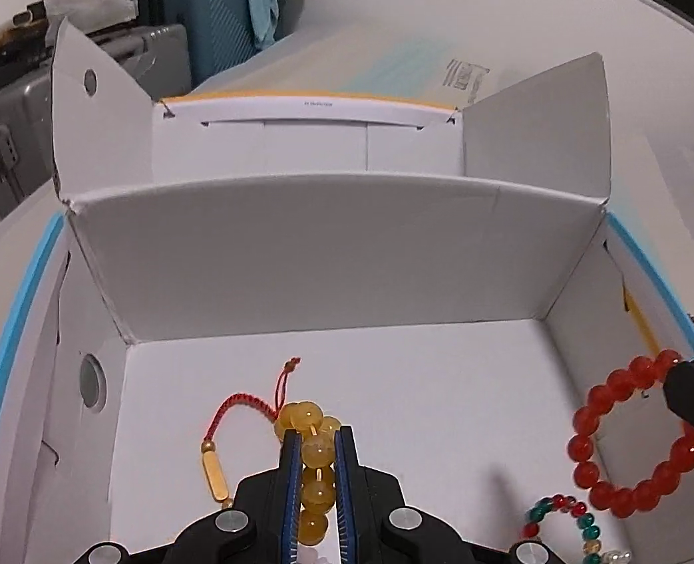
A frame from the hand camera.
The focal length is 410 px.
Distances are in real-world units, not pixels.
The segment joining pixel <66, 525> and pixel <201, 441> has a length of 9.7 cm.
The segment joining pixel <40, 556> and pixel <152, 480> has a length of 9.4 cm.
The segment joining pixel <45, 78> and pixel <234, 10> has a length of 54.4 cm.
